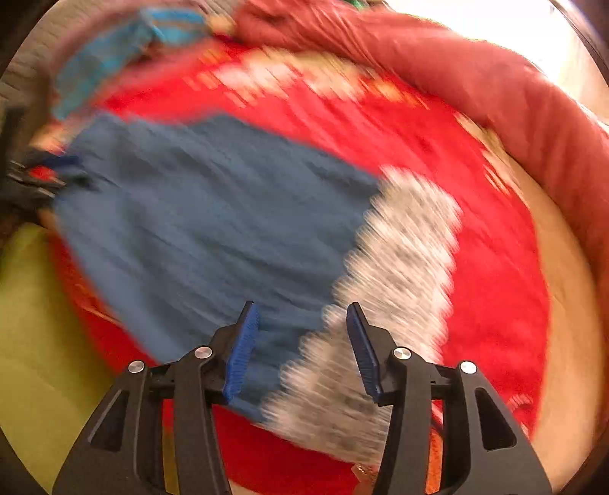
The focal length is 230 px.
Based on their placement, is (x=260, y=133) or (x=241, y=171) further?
(x=260, y=133)

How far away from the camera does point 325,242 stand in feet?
0.52

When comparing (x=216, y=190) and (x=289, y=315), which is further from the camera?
(x=216, y=190)

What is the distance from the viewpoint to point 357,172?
0.663ft

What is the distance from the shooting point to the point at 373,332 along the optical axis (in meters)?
0.09

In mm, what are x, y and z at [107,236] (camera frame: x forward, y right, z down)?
(133, -150, -11)

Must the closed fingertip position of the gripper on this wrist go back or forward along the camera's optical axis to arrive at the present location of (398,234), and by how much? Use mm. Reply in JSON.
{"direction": "forward", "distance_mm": 30}

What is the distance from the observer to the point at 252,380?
104 millimetres

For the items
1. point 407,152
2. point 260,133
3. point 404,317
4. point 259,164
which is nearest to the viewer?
point 404,317

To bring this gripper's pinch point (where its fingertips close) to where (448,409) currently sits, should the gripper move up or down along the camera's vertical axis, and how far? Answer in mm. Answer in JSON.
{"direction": "down", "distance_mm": 18}

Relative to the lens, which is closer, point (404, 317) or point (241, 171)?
point (404, 317)

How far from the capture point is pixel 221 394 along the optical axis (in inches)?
2.36

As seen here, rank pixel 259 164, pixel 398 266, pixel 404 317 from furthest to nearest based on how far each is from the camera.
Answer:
1. pixel 259 164
2. pixel 398 266
3. pixel 404 317

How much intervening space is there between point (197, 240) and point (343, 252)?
0.10 metres

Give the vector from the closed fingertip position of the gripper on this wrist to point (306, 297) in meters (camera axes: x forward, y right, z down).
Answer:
(0.004, 0.001, -0.010)

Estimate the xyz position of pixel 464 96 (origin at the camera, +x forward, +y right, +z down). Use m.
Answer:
(0.356, 0.378, -0.360)

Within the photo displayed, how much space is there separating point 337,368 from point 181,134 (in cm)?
25.9

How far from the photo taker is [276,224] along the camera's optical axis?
163 mm

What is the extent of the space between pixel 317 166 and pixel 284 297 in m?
0.13

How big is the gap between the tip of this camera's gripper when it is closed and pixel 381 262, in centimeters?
6.0

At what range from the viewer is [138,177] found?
0.559 ft

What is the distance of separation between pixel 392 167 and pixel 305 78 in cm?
30.6

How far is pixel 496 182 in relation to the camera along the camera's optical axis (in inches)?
9.64

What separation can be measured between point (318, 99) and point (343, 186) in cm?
22.7

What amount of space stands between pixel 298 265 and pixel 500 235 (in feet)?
0.73

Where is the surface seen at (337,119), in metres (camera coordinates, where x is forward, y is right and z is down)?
(0.289, 0.049, -0.185)

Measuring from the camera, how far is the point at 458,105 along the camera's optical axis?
0.38 m
